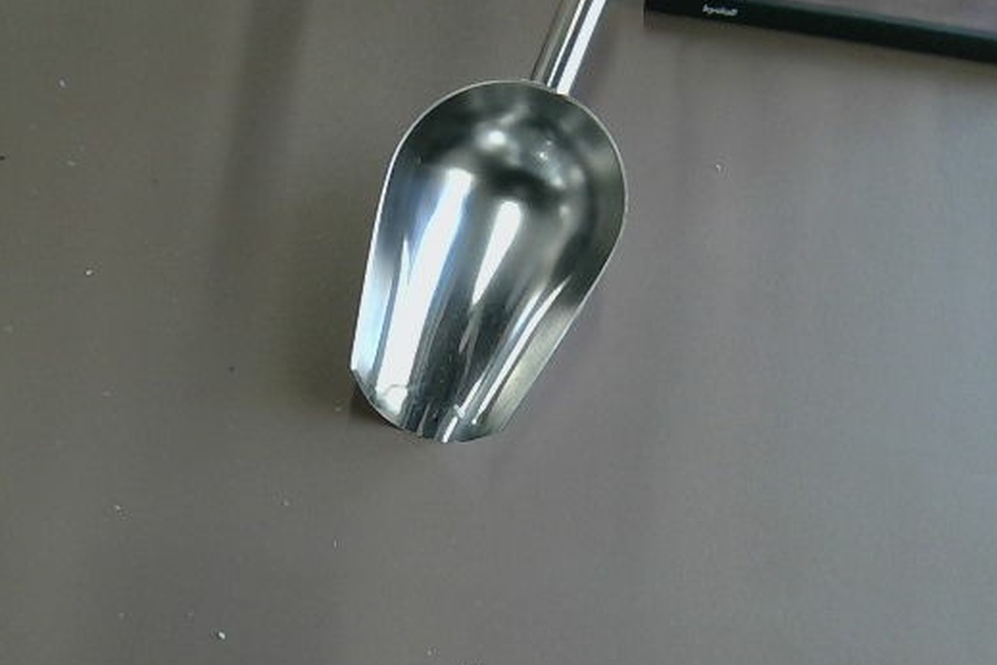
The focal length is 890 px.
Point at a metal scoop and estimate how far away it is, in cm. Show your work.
Position in the image: (504, 195)
Opposite edges: (413, 127), (621, 222)
Size in pixels = sqrt((621 - 413)^2 + (222 - 127)^2) = 229 px
Real size: about 9.1 cm
Distance = focal length * real size / size in pixels = 890 * 9.1 / 229 = 35.4 cm
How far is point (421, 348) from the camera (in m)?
0.363
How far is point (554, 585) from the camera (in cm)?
36.3
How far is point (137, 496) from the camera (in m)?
0.368
